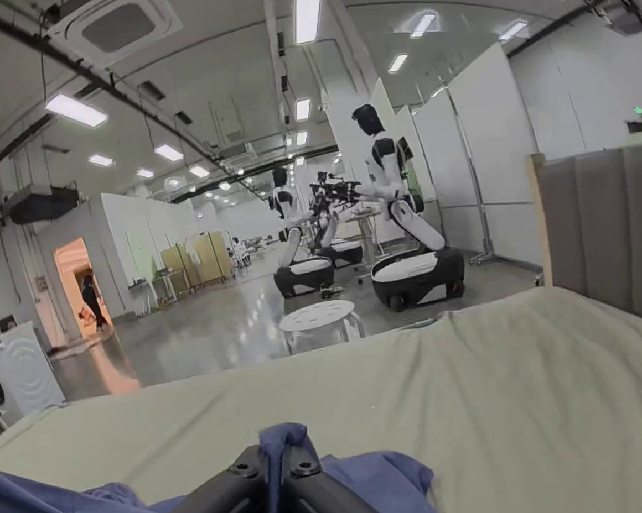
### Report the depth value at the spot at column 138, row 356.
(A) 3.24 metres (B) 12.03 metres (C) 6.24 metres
A

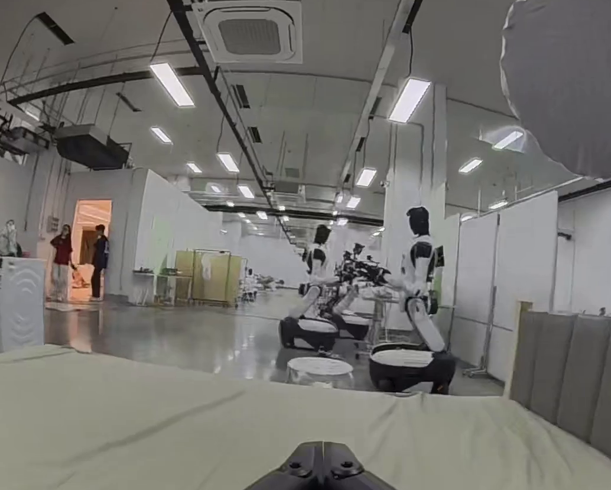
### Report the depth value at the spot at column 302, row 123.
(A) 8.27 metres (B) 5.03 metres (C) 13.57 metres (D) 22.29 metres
A

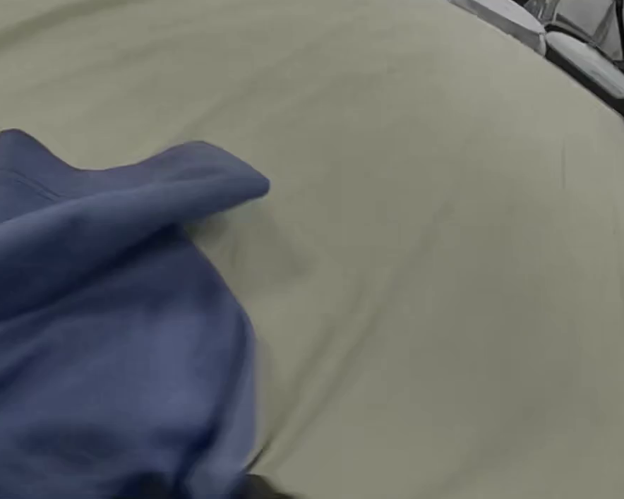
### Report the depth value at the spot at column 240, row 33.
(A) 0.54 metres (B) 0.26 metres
B

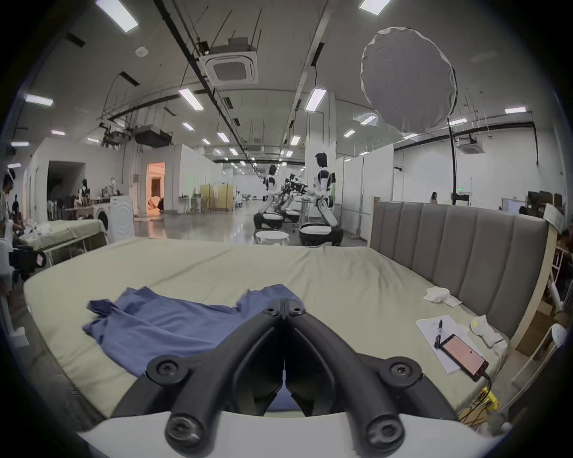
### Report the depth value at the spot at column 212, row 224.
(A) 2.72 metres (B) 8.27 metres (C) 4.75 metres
C

